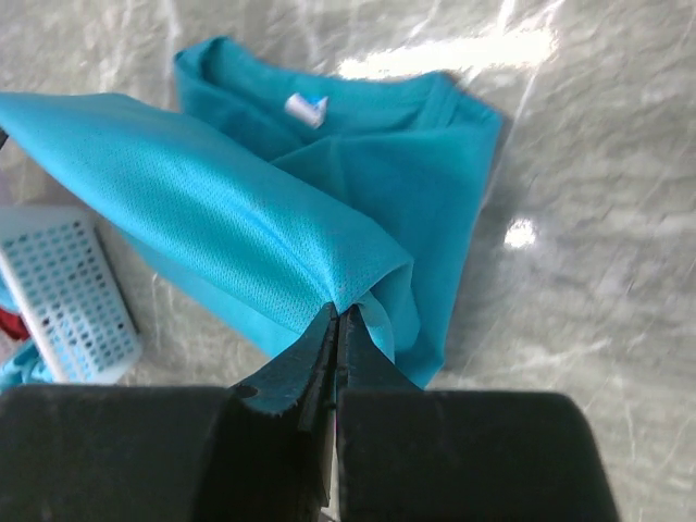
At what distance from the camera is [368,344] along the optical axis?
0.332 feet

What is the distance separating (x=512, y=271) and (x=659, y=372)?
0.080m

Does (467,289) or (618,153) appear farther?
(467,289)

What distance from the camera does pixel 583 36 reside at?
16.9 cm

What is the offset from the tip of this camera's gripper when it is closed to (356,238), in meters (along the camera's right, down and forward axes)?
(0.005, -0.026, 0.006)

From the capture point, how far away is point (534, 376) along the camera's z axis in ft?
0.775

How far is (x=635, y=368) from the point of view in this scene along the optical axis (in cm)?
20.3

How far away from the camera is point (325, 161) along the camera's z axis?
0.798ft

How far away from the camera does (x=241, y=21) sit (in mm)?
263

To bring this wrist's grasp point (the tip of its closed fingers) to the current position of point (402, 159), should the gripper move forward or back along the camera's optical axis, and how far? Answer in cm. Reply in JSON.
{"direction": "forward", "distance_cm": 7.2}

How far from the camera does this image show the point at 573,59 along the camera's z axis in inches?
6.83

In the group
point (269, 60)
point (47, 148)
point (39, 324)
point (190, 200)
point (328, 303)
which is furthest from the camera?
point (39, 324)

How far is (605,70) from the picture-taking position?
169 millimetres

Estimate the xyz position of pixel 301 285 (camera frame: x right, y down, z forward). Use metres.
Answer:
(-0.020, 0.009, 0.153)

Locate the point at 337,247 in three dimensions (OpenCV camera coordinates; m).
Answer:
(-0.006, -0.004, 0.147)

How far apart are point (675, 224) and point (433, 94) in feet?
0.391

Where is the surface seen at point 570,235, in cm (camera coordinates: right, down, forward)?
(10.0, -1.1, 19.9)

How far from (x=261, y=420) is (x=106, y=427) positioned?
1.5 centimetres

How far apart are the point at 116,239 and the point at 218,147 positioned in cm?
35.5

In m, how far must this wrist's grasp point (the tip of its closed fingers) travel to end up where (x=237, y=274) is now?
0.043

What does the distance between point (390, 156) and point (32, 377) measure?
535 millimetres

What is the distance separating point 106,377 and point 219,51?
0.377 metres

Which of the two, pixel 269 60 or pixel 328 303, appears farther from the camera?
pixel 269 60

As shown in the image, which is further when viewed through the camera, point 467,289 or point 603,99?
point 467,289

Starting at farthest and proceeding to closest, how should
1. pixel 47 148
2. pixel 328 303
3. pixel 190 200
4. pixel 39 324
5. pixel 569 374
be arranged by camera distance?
pixel 39 324 → pixel 569 374 → pixel 47 148 → pixel 190 200 → pixel 328 303

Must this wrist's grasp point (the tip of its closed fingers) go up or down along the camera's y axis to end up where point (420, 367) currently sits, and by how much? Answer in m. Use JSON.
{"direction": "down", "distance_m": 0.047}

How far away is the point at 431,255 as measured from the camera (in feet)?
0.767
